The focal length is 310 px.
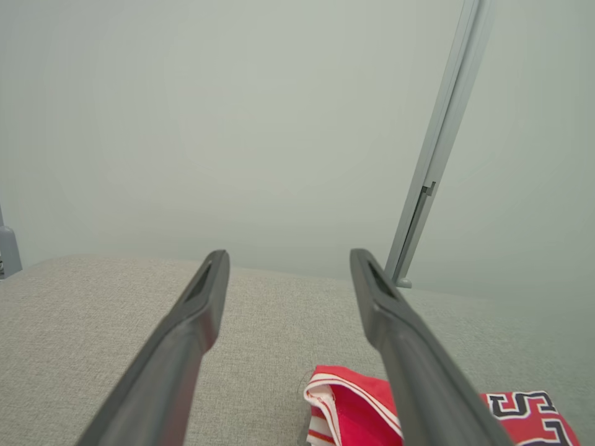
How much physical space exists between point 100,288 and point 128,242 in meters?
0.37

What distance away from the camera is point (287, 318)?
0.36 meters

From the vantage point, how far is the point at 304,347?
0.32m

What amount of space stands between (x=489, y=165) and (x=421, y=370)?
74.8 cm

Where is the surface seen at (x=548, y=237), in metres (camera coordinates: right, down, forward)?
(0.607, 0.036, 0.727)

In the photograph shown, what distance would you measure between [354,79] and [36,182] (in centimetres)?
71.6

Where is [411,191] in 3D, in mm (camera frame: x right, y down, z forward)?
(259, -70, 693)

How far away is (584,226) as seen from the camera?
2.334ft

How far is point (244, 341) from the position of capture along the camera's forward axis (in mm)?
314

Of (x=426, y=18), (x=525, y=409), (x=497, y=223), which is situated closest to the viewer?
(x=525, y=409)

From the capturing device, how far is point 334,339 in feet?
1.10

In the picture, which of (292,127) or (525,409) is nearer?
(525,409)

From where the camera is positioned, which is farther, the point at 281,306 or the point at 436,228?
the point at 436,228

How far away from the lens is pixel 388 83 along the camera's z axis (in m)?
0.61

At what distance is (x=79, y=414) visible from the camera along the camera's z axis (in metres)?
0.22

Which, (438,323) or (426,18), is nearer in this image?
(438,323)

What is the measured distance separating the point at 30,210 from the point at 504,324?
37.16 inches

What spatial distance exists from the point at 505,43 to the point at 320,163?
43.8 centimetres

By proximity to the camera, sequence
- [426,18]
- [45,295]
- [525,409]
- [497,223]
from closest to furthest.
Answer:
[525,409], [45,295], [426,18], [497,223]

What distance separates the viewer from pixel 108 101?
596 mm

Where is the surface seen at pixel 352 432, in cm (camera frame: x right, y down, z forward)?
(3.6, 13.9, 20.3)

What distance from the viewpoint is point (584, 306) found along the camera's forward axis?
0.80 m

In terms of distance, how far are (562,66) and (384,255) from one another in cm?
54.2
